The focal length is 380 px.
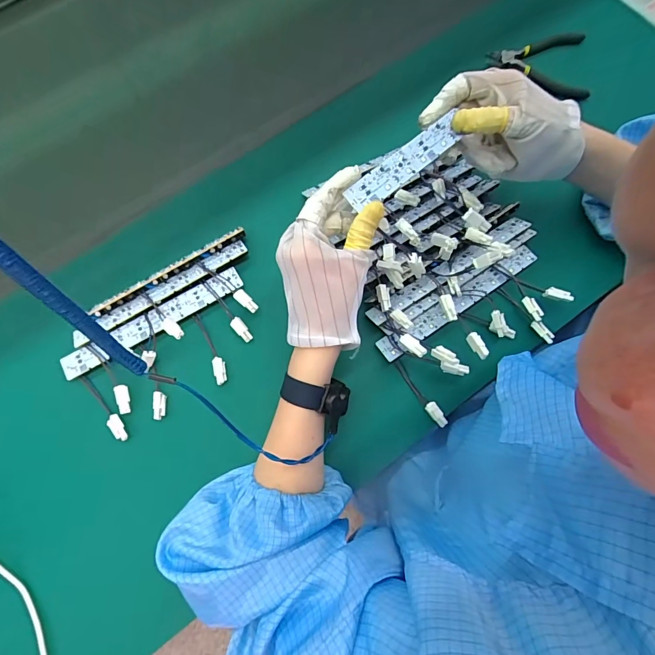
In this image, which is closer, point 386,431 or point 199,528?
point 199,528

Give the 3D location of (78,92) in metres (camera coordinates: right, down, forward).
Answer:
(-0.290, -0.273, 0.440)

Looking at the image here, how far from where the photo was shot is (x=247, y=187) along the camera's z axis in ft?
1.405

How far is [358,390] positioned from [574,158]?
0.281m

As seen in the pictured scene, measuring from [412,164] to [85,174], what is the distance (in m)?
0.355

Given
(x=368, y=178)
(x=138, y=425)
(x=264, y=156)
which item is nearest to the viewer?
(x=368, y=178)

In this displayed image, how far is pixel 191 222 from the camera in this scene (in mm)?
426

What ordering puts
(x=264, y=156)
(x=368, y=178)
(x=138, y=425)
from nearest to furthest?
(x=368, y=178), (x=138, y=425), (x=264, y=156)

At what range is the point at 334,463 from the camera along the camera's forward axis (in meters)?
0.357

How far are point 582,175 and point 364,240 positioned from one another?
232mm

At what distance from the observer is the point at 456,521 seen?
0.274m

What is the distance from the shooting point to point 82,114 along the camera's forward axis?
0.436m

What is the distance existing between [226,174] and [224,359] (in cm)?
21.3

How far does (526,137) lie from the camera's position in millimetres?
308

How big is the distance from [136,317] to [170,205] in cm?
13.7

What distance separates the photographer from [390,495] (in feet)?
1.176

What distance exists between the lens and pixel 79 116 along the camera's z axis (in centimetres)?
43.3

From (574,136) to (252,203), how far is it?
1.018 ft

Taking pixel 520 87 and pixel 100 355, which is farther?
pixel 100 355

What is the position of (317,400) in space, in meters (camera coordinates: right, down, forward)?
(-0.008, 0.059, 0.305)

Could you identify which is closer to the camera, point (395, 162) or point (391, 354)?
point (395, 162)

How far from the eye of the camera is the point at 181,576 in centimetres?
27.4

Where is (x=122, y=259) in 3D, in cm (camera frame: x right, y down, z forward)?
(-22.7, -7.5, 41.8)
